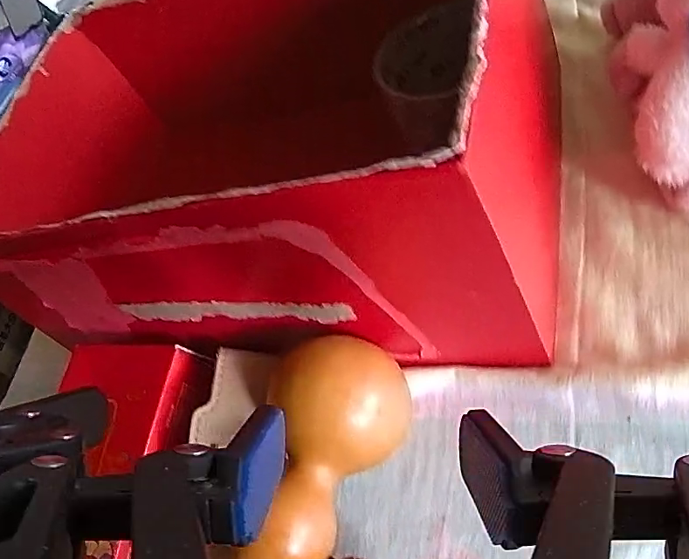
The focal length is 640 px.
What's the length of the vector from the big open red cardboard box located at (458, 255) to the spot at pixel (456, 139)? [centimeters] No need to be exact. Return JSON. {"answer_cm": 4}
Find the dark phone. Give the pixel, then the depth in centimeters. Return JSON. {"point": null, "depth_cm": null}
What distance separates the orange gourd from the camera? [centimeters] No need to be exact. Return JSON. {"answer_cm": 23}
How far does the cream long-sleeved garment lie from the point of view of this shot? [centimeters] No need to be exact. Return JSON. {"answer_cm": null}
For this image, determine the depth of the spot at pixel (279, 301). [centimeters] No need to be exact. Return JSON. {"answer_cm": 25}
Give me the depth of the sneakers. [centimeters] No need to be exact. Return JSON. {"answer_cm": null}
